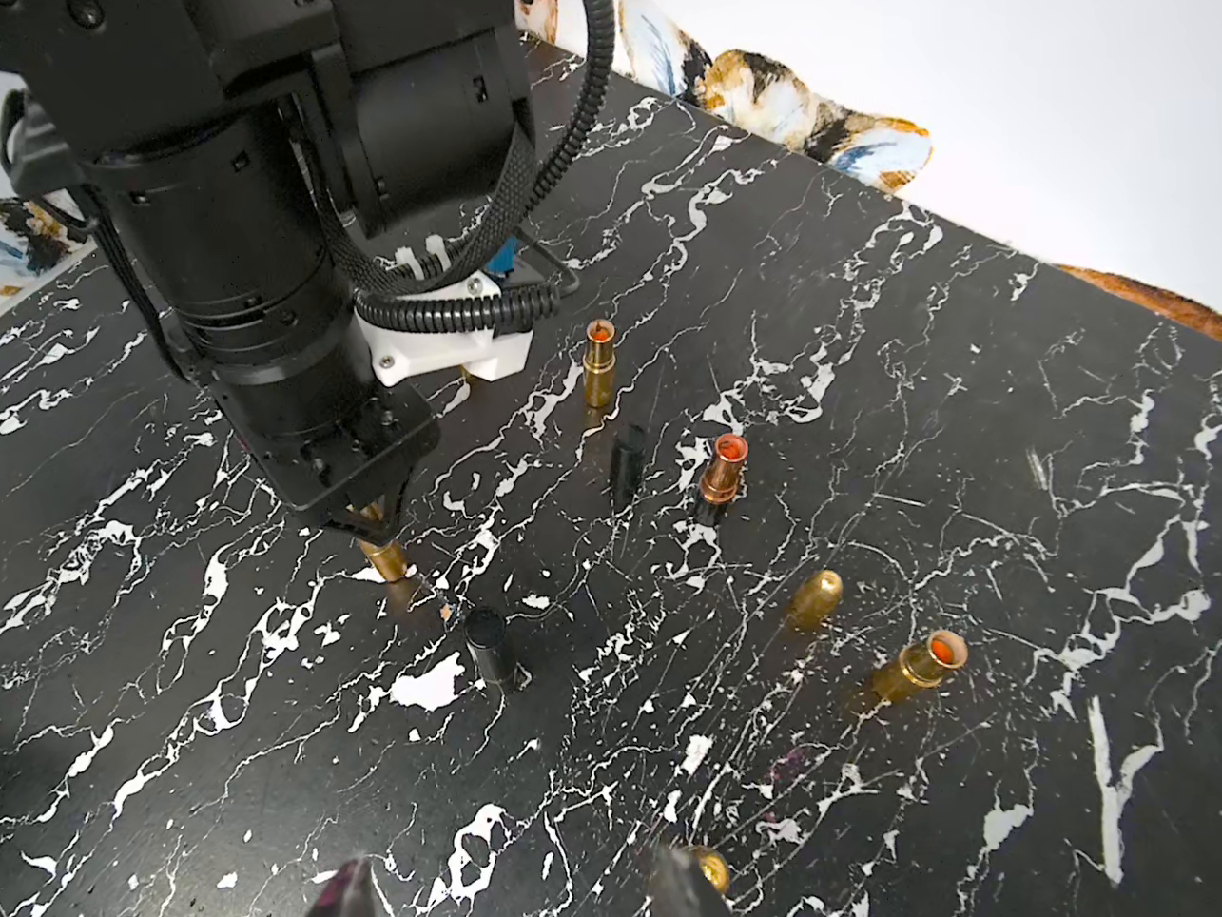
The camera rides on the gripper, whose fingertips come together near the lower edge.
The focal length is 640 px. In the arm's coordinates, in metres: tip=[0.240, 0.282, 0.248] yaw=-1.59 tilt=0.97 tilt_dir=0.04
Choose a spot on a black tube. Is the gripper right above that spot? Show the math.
Black tube: pixel (491, 644)
Where the gripper would land: (562, 898)
Offset right in the image ~ -0.029 m
Offset up in the image ~ 0.094 m
Image right, in the arm's axes = (cos(yaw), sin(yaw)) = (cos(-1.59), sin(-1.59)) = (-0.019, -1.000)
Image up, in the arm's axes = (-sin(yaw), cos(yaw)) = (1.000, -0.019)
Move = offset right * image right + offset up * image up = -0.029 * (-0.019, -1.000) + 0.094 * (1.000, -0.019) = (0.095, 0.027) m
New position = tip + move = (0.240, 0.282) + (0.095, 0.027) = (0.335, 0.309) m
Length of the move = sqrt(0.095**2 + 0.027**2) = 0.099 m
Lined up (within 0.02 m)? 0.099 >= 0.02, so no
